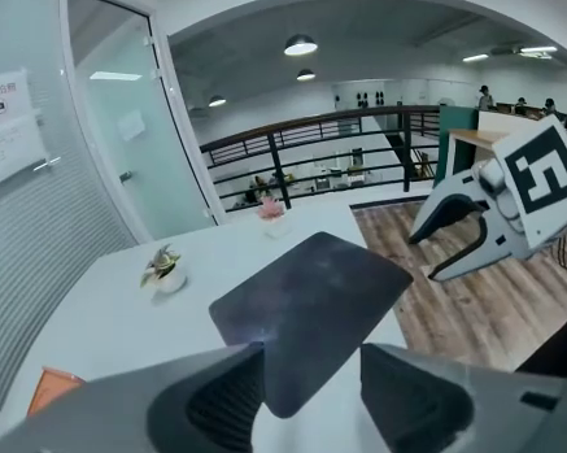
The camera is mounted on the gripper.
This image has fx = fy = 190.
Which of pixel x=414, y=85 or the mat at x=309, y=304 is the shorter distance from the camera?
the mat at x=309, y=304
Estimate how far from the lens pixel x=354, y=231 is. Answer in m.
0.367 metres
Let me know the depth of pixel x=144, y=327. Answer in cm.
29.4 centimetres
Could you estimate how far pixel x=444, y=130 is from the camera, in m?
1.446 metres
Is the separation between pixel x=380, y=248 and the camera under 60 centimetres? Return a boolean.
false
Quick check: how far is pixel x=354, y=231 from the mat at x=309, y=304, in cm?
18.6 centimetres
